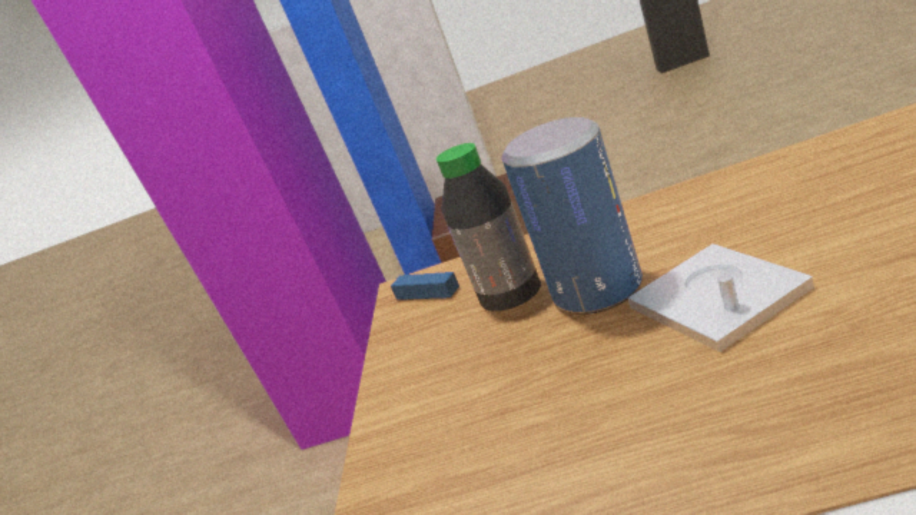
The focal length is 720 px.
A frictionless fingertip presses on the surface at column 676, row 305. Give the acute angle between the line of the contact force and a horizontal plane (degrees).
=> 90
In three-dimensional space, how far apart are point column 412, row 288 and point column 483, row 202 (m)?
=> 0.13
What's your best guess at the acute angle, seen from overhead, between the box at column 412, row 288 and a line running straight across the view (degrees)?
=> 28
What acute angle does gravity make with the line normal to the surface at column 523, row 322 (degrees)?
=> 0
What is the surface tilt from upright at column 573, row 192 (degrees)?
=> 0
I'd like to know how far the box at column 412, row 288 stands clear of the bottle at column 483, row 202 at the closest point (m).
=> 0.03
